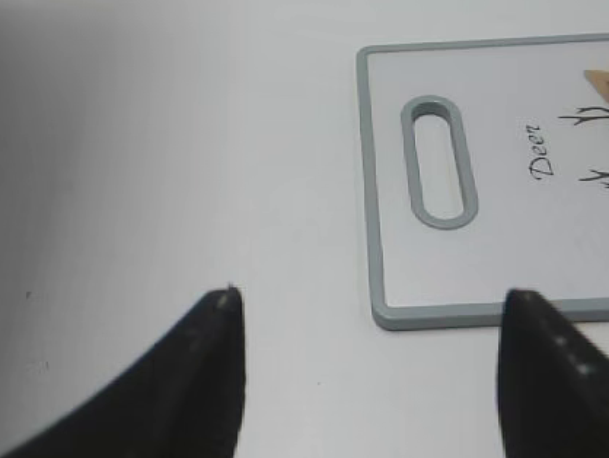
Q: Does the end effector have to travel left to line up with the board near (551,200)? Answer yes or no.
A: No
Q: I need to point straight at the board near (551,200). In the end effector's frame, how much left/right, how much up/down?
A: 0.114m right, 0.105m down
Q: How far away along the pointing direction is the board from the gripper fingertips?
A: 0.292m
